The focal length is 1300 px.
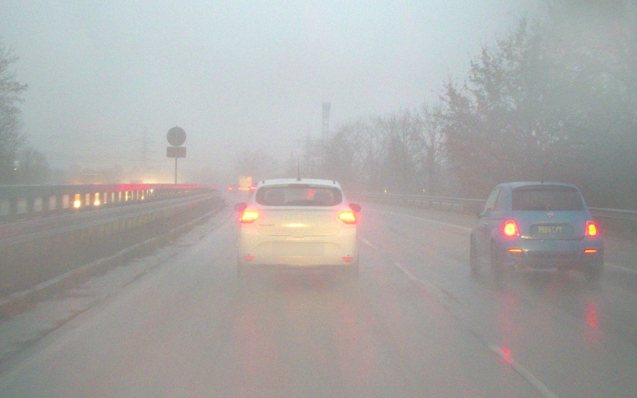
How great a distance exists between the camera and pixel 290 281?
55.8 feet

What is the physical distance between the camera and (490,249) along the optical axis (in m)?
18.1

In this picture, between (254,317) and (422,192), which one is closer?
(254,317)

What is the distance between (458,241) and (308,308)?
245 centimetres

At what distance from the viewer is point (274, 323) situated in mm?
17007

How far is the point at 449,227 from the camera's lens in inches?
712

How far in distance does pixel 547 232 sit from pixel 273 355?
417 cm

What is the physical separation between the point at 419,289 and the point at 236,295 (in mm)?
2706

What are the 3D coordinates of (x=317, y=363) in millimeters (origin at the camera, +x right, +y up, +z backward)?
(-20, -2134, -17002)

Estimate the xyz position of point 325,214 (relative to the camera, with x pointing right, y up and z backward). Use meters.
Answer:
(0.09, -0.20, -17.14)

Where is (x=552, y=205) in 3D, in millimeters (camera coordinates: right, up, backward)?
(3241, -94, -17992)

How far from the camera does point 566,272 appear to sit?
17.9 meters

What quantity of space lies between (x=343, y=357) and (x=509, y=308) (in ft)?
8.36

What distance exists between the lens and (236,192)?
56.0ft

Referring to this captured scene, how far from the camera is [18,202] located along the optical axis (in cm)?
1948

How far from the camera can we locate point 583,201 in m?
17.9

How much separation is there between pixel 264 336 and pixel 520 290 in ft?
11.9

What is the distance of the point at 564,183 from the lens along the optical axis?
59.2 ft

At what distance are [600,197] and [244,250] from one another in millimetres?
4998
